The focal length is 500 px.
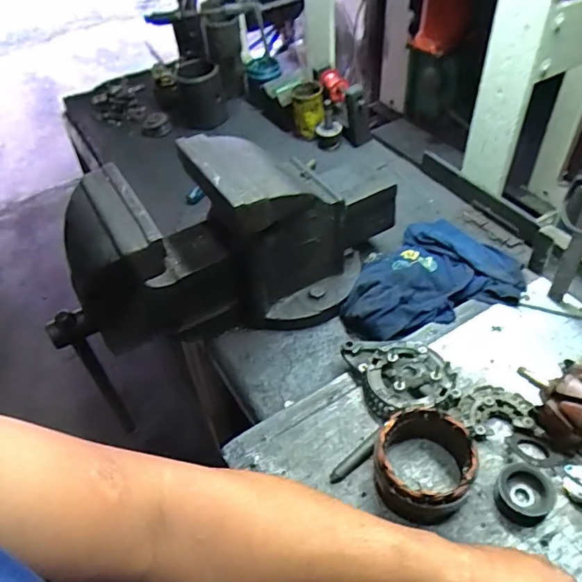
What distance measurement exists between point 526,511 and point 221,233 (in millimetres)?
536

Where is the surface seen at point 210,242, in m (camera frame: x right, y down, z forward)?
(-0.123, -0.074, 0.760)

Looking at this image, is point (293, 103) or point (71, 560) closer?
point (71, 560)

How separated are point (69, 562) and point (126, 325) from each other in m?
0.46

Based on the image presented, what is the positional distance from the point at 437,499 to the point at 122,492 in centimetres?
35.7

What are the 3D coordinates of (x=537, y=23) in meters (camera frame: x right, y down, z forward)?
(0.423, -0.459, 0.859)

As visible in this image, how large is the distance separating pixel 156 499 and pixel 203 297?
44.0cm

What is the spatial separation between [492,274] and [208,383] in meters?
0.65

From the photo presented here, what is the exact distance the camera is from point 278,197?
2.142 ft

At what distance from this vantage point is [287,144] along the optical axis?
3.903 ft

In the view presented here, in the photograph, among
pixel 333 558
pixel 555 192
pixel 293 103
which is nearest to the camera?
pixel 333 558

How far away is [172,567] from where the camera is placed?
1.113ft

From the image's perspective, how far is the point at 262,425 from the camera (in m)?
0.69

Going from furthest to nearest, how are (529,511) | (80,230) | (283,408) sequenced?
(283,408) → (80,230) → (529,511)

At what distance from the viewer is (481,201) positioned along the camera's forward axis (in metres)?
0.99

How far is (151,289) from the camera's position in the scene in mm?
700

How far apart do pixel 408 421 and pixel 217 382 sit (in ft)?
2.01

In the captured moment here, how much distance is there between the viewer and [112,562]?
319 mm

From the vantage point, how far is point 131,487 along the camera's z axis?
1.089 ft

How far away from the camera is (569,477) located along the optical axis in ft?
1.93

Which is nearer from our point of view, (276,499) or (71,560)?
(71,560)

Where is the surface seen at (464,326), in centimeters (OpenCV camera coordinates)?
(27.2, 5.6, 78.1)
